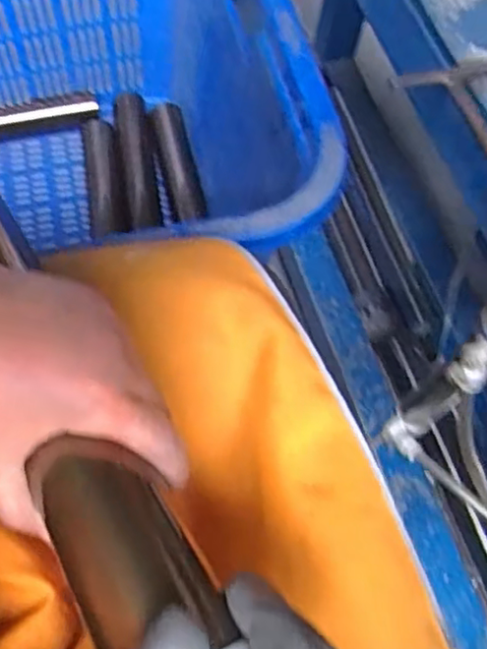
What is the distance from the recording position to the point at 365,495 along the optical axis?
31.4 centimetres

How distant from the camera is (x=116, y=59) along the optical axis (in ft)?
3.19

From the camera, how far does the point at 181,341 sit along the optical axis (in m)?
0.35

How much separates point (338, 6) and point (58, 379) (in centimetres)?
88.3

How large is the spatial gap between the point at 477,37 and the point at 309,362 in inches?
9.45

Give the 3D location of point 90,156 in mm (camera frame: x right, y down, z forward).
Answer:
(-251, -267, 994)

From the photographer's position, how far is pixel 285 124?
56.2cm

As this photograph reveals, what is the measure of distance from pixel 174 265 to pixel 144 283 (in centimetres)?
2.3

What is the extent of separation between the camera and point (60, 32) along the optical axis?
89.0 centimetres

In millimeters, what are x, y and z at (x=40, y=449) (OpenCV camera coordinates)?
(-86, 53, 256)

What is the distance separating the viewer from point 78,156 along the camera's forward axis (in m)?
0.99

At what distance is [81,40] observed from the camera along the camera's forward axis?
0.92 m

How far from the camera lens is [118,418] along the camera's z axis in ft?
0.83

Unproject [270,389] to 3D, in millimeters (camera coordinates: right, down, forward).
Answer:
(12, 36, 339)

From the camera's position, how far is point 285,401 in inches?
13.20
